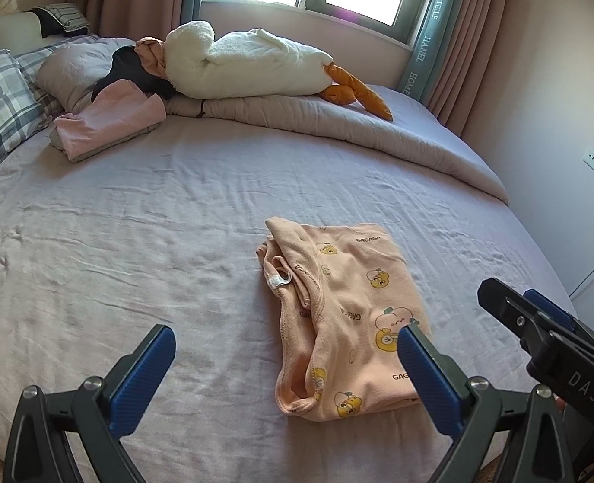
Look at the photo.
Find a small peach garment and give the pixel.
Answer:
(349,315)
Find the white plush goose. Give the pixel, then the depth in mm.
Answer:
(245,66), 543 mm
